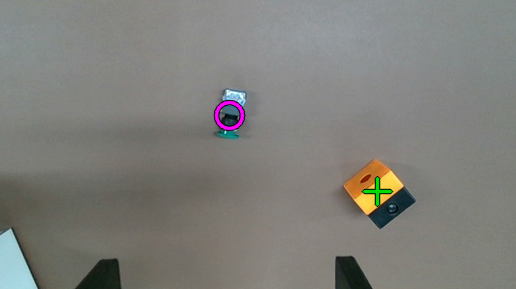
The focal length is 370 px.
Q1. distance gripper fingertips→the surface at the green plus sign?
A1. The surface at the green plus sign is 0.438 metres away.

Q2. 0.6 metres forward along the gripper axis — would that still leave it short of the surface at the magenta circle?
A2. nope

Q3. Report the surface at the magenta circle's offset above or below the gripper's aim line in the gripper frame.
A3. Around 0.034 metres up, I think.

